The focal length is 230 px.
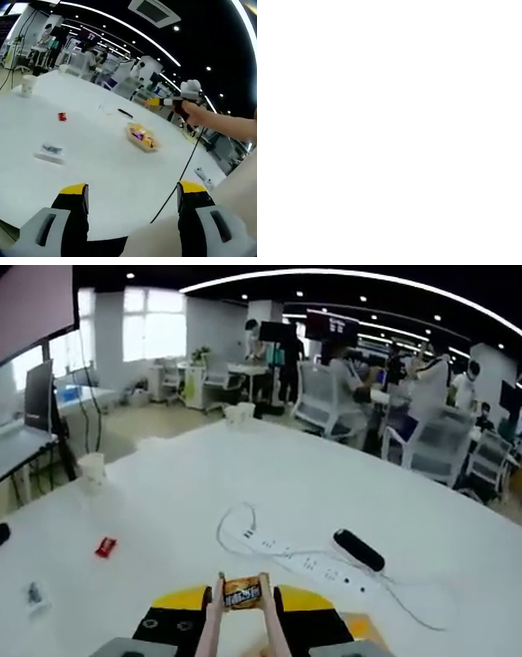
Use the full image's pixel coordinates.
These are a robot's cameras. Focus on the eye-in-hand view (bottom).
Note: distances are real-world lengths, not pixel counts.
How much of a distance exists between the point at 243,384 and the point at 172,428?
1.415m

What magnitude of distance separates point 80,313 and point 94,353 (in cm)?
96.8

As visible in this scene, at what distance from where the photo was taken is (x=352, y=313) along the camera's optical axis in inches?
192.51

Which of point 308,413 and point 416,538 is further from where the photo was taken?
point 308,413

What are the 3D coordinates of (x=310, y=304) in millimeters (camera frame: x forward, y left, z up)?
(5210, -1412, 4254)

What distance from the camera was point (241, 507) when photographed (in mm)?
495

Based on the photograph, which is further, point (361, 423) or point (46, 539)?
point (361, 423)

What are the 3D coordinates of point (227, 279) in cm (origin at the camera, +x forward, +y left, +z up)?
(360.1, 58.8, 367.1)

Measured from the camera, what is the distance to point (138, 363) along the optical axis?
13.952ft

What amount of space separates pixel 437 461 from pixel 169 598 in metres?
1.726

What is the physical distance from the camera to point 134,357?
4.121m

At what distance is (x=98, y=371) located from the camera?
3601 mm

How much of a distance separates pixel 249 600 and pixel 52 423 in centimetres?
89.4

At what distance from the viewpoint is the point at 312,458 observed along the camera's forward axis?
74.9cm

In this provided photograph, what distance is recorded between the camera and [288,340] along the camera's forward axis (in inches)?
139.67

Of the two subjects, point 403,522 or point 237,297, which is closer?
point 403,522

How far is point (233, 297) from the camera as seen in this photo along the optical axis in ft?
17.259

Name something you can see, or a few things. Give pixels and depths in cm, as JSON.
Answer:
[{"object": "container", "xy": [363, 627], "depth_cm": 23.4}, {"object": "snack", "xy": [243, 592], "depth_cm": 10.6}]
